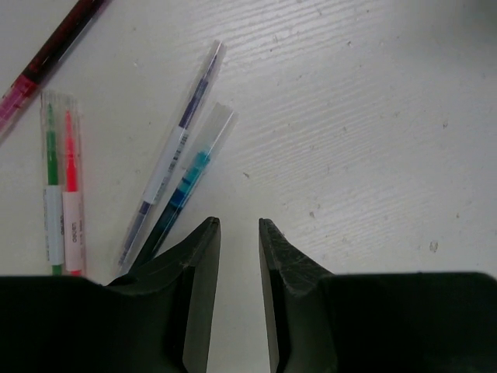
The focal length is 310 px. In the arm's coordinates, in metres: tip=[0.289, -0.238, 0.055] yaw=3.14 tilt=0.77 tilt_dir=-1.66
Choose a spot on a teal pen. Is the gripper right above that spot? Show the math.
Teal pen: pixel (186, 186)
Where the gripper would land: (235, 208)
Offset right in the image ~ -0.029 m
Offset up in the image ~ 0.015 m
Image right, in the arm's axes = (cos(yaw), sin(yaw)) = (cos(3.14), sin(3.14)) = (-1.000, 0.002)
Image up, in the arm's axes = (-sin(yaw), cos(yaw)) = (-0.002, -1.000)
Move = offset right * image right + offset up * image up = -0.029 * (-1.000, 0.002) + 0.015 * (-0.002, -1.000) = (0.029, -0.015) m
Goal = tip + move = (0.289, -0.238) + (0.029, -0.015) = (0.318, -0.253) m
Distance to move = sqrt(0.029**2 + (-0.015)**2) = 0.033 m
Lined up (within 0.02 m)? 0.033 >= 0.02, so no
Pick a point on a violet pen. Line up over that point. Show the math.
Violet pen: pixel (177, 148)
Where the gripper would land: (235, 208)
Offset right in the image ~ -0.034 m
Offset up in the image ~ 0.038 m
Image right, in the arm's axes = (cos(yaw), sin(yaw)) = (cos(3.14), sin(3.14)) = (-1.000, 0.002)
Image up, in the arm's axes = (-sin(yaw), cos(yaw)) = (-0.002, -1.000)
Move = offset right * image right + offset up * image up = -0.034 * (-1.000, 0.002) + 0.038 * (-0.002, -1.000) = (0.034, -0.038) m
Goal = tip + move = (0.289, -0.238) + (0.034, -0.038) = (0.323, -0.276) m
Distance to move = sqrt(0.034**2 + (-0.038)**2) = 0.051 m
Lined up before the move (within 0.02 m)? 0.051 >= 0.02, so no
